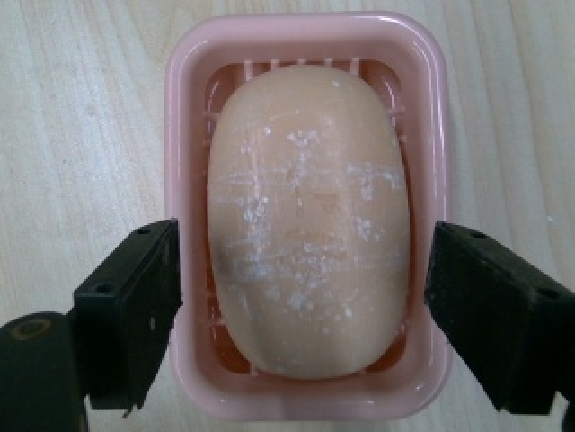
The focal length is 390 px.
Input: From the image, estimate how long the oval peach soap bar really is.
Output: 3.5 in
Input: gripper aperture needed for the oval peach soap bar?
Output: 2.2 in
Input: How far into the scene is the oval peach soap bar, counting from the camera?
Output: 4.1 in
